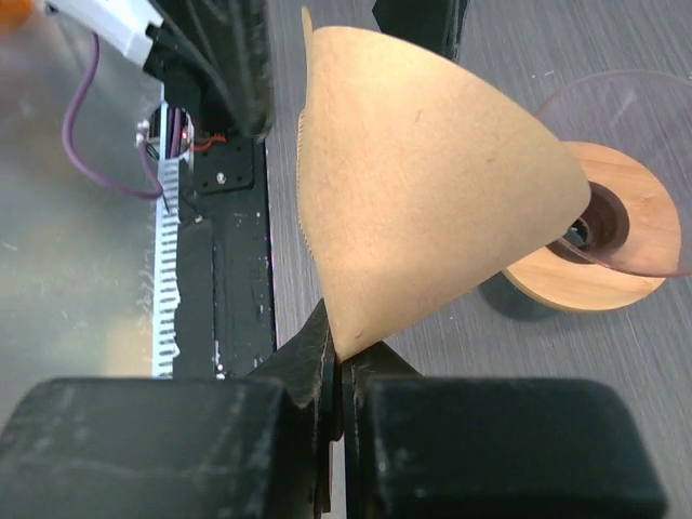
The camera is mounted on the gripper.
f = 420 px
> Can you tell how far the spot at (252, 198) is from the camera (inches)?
18.5 in.
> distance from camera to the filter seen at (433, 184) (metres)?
0.078 m.
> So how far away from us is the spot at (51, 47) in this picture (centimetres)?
58.5 cm.
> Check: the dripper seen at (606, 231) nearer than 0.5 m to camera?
Yes.
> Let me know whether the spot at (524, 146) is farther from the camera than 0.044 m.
Yes.
